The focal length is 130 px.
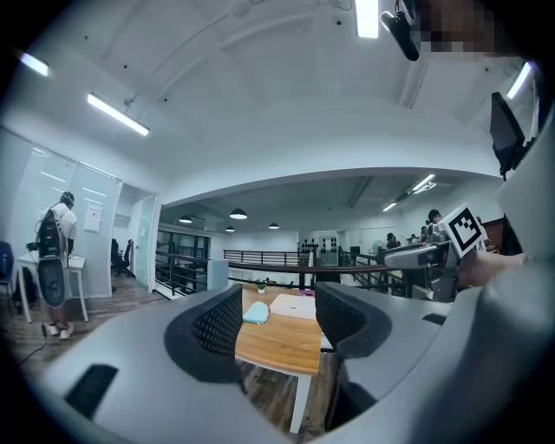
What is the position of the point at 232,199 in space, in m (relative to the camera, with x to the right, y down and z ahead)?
(-2.051, -0.953, 5.661)

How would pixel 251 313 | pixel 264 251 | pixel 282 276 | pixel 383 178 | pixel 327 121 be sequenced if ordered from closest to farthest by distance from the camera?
pixel 251 313, pixel 327 121, pixel 383 178, pixel 282 276, pixel 264 251

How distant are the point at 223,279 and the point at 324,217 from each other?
19.266ft

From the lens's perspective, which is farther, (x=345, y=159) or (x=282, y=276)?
(x=282, y=276)

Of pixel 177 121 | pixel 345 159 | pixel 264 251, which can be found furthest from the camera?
pixel 264 251

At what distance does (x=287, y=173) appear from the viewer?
1.658 meters

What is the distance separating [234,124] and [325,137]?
73.13 inches

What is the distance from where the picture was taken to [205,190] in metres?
2.119

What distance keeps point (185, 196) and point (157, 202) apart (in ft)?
3.276

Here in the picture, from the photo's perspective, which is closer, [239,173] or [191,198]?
[239,173]

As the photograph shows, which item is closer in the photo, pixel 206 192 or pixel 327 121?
pixel 327 121

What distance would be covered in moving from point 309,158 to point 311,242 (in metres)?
5.970

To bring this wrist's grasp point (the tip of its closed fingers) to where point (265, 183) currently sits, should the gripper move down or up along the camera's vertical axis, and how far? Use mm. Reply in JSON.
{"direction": "up", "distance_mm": 597}

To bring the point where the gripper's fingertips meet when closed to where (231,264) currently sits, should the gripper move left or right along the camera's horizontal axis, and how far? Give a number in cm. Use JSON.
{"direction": "left", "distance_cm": 67.8}

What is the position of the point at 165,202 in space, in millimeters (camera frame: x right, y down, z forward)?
(-2742, -452, 2582)

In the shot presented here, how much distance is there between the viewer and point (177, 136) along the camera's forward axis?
87.11 inches

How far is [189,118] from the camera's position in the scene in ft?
6.530

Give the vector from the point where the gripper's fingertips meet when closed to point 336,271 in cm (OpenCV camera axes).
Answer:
(61.5, 49.9, 119.9)

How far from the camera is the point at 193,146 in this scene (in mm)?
2614

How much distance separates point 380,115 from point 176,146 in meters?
4.227

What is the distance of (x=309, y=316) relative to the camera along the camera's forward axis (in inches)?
28.17

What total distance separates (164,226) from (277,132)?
5.644m

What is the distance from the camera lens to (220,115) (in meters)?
2.086

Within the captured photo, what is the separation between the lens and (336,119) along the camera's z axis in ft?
5.247

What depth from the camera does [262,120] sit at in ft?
6.598

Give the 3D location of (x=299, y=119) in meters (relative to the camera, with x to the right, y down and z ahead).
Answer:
(0.336, -1.637, 1.783)

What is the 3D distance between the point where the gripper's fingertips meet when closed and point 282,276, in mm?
7048
